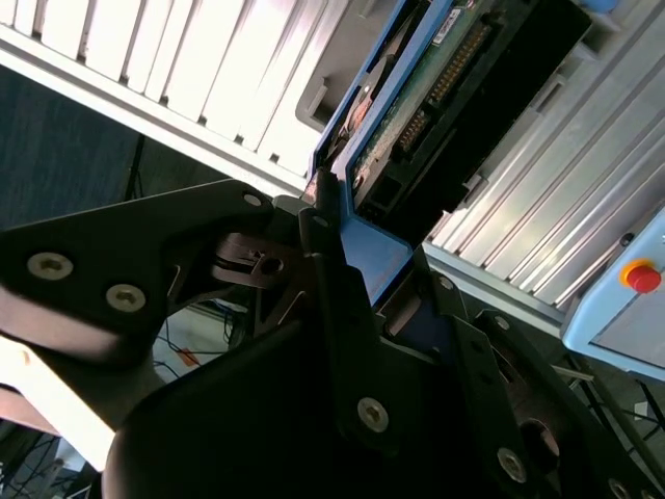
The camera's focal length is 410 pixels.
The distance between the lens and the point at column 78, row 197 is 1345 mm.
From the viewpoint of this photo, the point at column 529, row 234 is 473 mm away.
The estimated distance from the point at column 466, row 350 to the point at column 157, row 292 is 66 mm.
The straight-line distance between the point at column 78, row 197 and the point at column 529, row 234 is 1383 mm.
